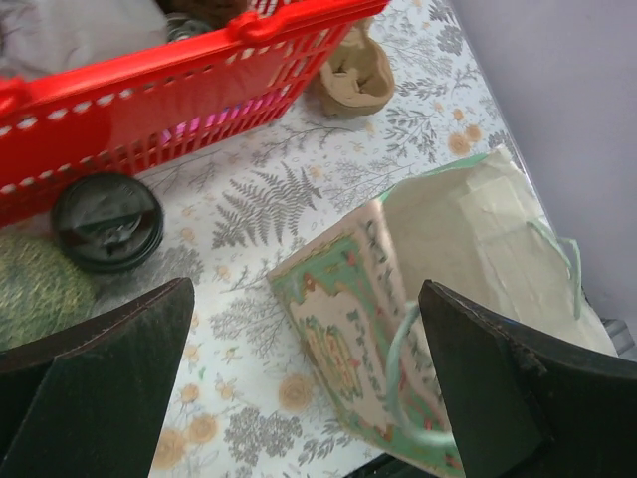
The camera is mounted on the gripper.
- Which is further off, the spot at (478, 132) or the spot at (231, 405)? Reply in plain English.
- Out of the spot at (478, 132) and the spot at (231, 405), the one further from the camera is the spot at (478, 132).
- If I'm looking through this camera, how far away is the spot at (615, 361)? Reply in plain English.
- Along the camera's viewing axis, the spot at (615, 361) is 8 cm out.
- Which has the larger depth value, the spot at (68, 183) or the spot at (575, 79)? Reply in plain English.
- Ranking the spot at (68, 183) and the spot at (575, 79) by depth, the farther comes out as the spot at (575, 79).
- Is the spot at (584, 34) in excess of 42 cm from the lens? Yes or no?
- yes
- So how far away from us is the spot at (367, 161) in this picture? Reply in plain English.
- The z-distance from the camera to the spot at (367, 161) is 55 cm.
- Say how far the spot at (231, 405) is from the spot at (584, 34). Reply in plain English.
- The estimated distance from the spot at (584, 34) to the spot at (231, 405) is 69 cm.
